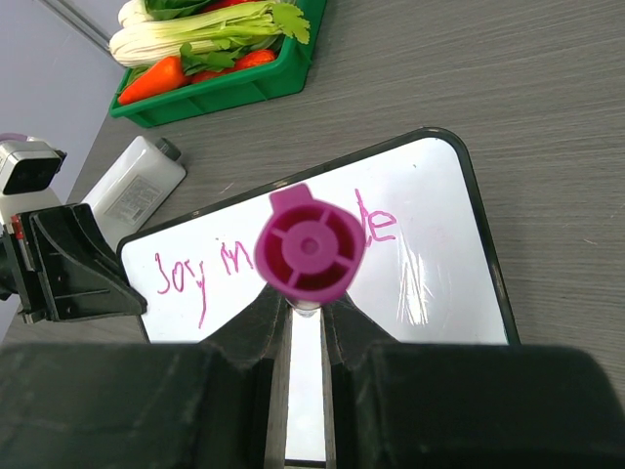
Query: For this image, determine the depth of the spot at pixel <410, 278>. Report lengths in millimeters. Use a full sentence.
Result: The spot at pixel <410, 278> sits 226mm from the camera.
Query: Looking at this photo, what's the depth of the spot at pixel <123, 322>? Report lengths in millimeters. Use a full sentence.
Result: Seen from the camera, the spot at pixel <123, 322> lies at a depth of 503mm.
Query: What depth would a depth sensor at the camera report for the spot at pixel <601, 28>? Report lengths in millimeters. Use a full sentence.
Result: The estimated depth of the spot at pixel <601, 28> from the camera is 329mm.
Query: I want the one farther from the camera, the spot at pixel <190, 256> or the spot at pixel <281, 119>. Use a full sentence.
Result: Of the spot at pixel <190, 256> and the spot at pixel <281, 119>, the more distant from the viewpoint is the spot at pixel <281, 119>.
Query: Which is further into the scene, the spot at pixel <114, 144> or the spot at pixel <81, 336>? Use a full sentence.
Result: For the spot at pixel <114, 144> versus the spot at pixel <81, 336>, the deeper object is the spot at pixel <114, 144>.
